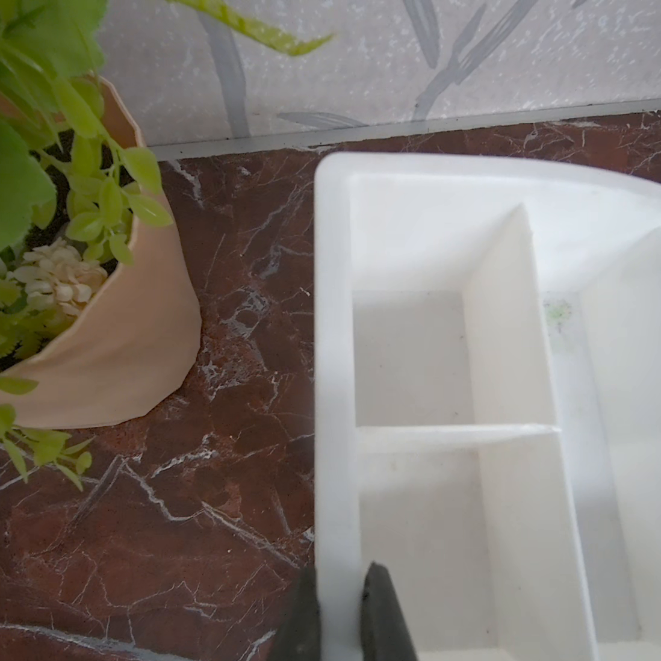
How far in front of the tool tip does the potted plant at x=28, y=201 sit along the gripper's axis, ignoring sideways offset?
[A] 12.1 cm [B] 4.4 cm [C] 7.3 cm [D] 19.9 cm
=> C
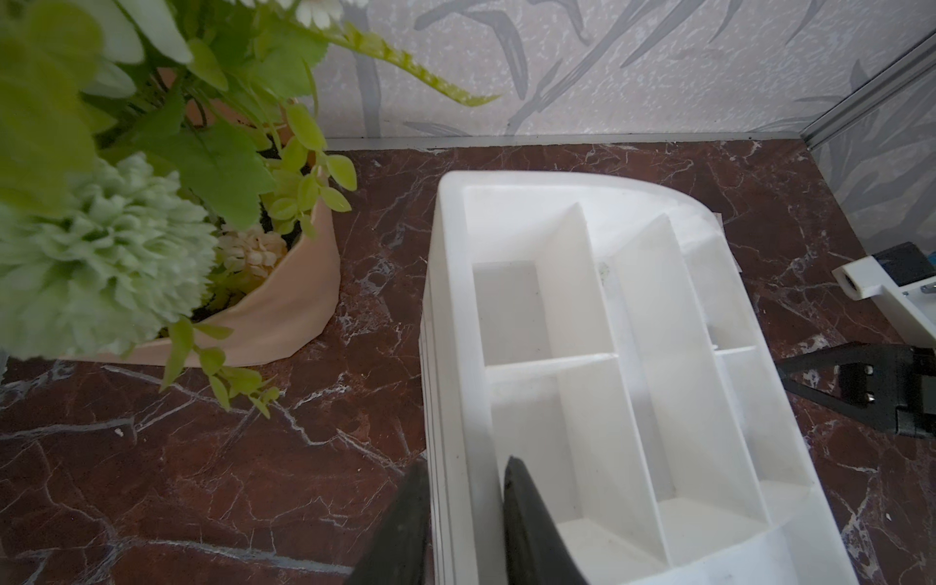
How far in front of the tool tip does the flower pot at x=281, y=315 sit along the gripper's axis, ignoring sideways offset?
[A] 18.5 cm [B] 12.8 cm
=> B
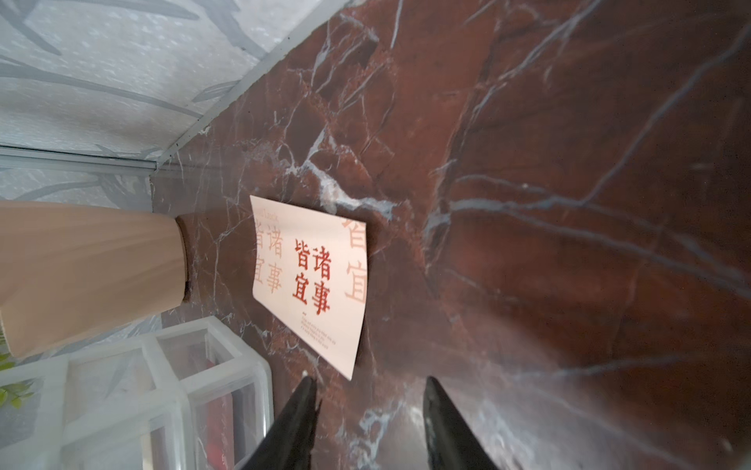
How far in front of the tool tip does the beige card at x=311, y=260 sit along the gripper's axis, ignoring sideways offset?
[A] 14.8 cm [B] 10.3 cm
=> B
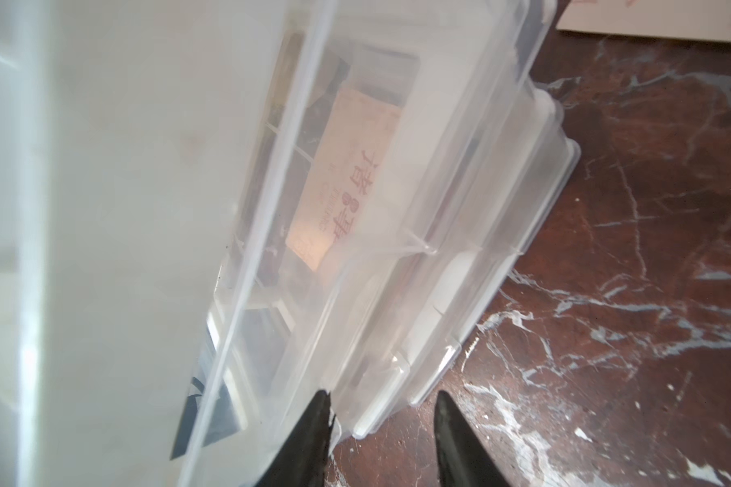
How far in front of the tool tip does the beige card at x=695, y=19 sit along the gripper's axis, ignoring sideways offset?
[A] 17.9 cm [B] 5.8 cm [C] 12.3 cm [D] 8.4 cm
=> C
